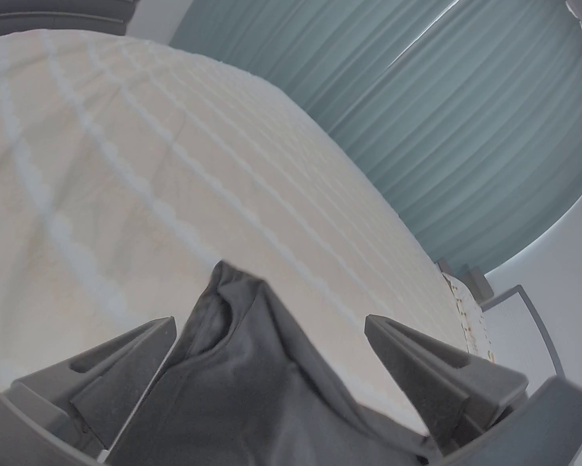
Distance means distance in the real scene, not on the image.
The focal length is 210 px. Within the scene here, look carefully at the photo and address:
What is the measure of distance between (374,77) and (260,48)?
32.31 inches

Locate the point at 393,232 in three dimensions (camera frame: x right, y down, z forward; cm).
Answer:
(37.2, 0.1, 71.4)

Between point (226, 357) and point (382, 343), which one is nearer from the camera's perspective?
point (382, 343)

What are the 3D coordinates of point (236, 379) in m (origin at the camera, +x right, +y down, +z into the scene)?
(-0.034, 0.097, 0.117)

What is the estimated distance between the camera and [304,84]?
1.18 meters

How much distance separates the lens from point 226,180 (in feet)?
0.74

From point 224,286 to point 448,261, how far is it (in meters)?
1.82

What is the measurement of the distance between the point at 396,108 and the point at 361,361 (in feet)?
4.56

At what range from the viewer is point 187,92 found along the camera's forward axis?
282 mm

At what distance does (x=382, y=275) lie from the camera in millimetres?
397

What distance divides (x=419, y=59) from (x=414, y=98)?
0.825 ft

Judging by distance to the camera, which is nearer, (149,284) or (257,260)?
(149,284)

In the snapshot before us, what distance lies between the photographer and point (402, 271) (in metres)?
0.53

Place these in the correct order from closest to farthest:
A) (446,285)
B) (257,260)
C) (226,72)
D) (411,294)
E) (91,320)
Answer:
(91,320)
(257,260)
(411,294)
(226,72)
(446,285)

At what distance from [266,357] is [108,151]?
21.3 cm

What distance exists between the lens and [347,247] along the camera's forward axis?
0.35 meters

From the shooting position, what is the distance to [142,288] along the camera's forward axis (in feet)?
0.36

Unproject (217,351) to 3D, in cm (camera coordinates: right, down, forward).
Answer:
(-4.5, 7.7, 11.8)

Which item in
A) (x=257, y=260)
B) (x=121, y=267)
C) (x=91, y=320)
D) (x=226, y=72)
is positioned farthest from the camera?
(x=226, y=72)

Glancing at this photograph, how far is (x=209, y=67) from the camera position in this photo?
44.7 cm

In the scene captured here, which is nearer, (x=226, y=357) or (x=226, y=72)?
(x=226, y=357)

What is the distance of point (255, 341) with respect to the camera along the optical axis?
0.14 m

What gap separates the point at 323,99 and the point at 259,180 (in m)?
1.25
